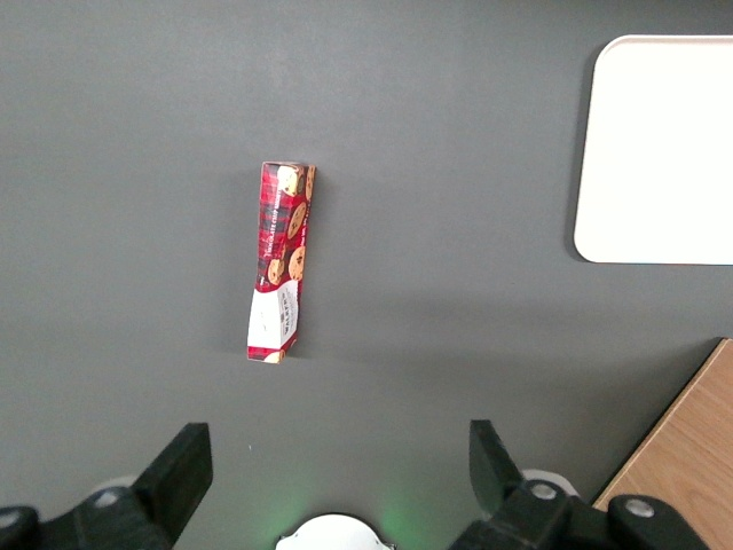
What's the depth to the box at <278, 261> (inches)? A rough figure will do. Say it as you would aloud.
twenty inches
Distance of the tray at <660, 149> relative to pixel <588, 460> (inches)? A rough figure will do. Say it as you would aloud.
seventeen inches
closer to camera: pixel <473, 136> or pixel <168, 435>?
pixel <473, 136>
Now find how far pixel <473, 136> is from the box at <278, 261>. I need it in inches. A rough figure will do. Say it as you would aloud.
eleven inches
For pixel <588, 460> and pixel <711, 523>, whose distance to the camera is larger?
pixel <588, 460>
